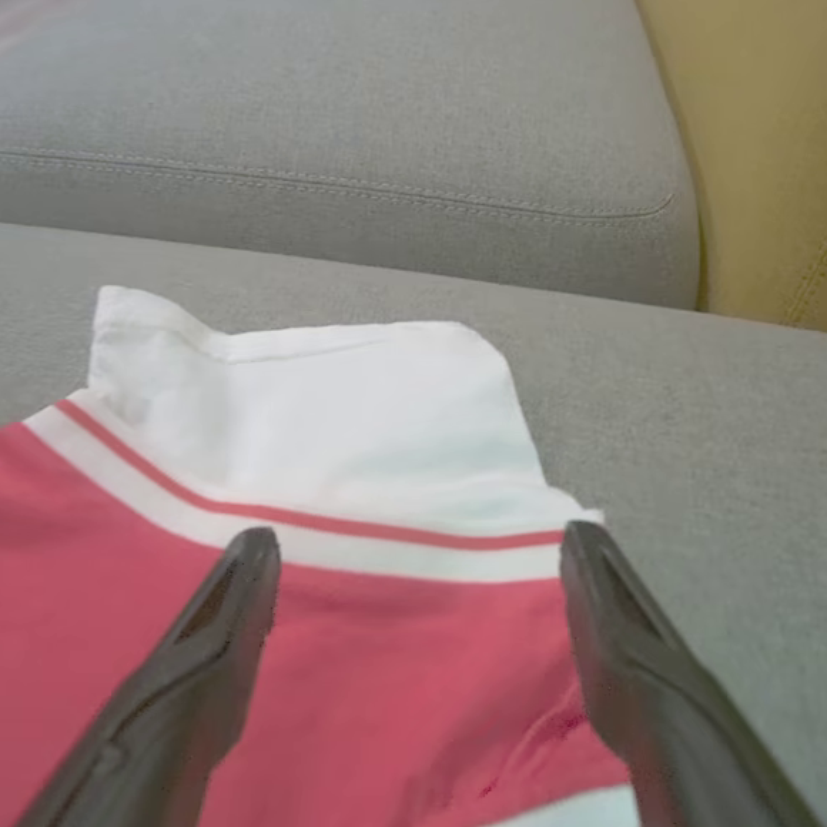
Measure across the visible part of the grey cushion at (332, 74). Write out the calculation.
Actual size ≈ 49.2 cm
Edges: (27, 37), (671, 117)
Size in the image = √((671 - 27)² + (117 - 37)²) = 649 px
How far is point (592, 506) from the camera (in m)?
0.197
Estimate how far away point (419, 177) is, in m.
0.436
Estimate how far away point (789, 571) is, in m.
0.187
